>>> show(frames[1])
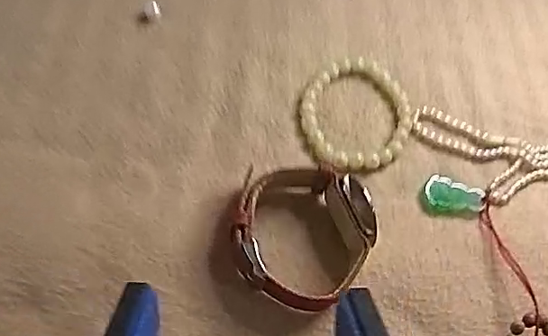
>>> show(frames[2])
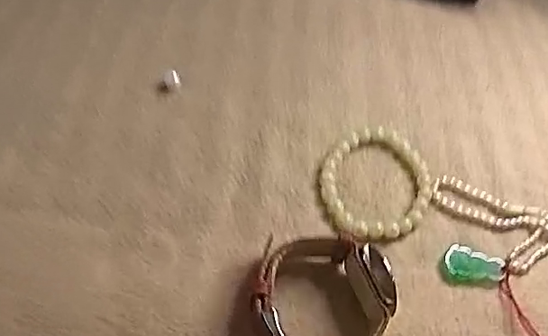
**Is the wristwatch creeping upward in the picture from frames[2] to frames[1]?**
yes

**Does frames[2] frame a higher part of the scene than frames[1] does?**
yes

